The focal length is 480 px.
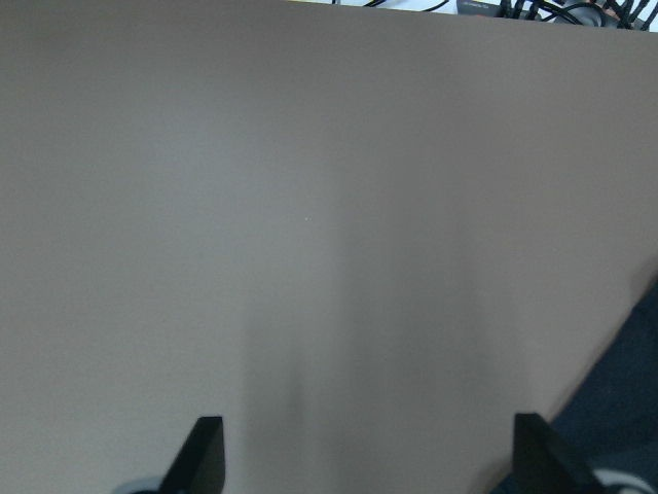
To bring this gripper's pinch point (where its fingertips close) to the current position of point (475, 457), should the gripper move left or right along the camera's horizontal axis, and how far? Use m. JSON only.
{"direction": "right", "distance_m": 0.069}

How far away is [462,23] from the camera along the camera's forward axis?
0.411m

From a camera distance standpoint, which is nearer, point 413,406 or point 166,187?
point 413,406

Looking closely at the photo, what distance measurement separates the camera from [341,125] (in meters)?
0.353

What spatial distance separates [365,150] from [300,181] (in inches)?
2.15

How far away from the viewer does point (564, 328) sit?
1.011ft

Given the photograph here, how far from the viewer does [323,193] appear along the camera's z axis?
1.074 ft

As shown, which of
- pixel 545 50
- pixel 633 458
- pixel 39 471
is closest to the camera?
pixel 39 471

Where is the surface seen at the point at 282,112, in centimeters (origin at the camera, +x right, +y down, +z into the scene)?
(-3.8, -9.9, 35.2)

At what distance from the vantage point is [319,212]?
32.1 centimetres

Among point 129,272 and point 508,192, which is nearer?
point 129,272

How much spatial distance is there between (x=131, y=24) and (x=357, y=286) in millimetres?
273

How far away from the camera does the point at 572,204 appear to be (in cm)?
34.8

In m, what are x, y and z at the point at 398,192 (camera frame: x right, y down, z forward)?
(0.046, -0.038, 0.334)

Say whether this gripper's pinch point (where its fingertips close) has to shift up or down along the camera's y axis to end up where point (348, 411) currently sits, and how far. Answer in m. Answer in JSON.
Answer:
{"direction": "down", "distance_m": 0.036}

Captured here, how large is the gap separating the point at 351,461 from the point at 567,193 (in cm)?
24.3

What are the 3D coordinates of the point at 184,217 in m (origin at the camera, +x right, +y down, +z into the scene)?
(-0.097, -0.019, 0.309)

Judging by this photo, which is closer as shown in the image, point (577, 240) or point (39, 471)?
point (39, 471)

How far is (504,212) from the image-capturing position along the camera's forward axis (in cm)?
33.8

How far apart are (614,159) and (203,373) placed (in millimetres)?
339

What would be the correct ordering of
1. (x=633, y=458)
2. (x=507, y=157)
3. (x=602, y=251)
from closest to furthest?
1. (x=633, y=458)
2. (x=602, y=251)
3. (x=507, y=157)

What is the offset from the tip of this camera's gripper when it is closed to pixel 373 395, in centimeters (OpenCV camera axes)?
(1.2, 2.9, 11.7)

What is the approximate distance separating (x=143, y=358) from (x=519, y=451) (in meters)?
0.209

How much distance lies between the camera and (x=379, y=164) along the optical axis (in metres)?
0.342

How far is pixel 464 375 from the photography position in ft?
0.947

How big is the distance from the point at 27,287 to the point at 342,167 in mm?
212

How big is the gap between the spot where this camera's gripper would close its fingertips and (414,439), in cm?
12.6
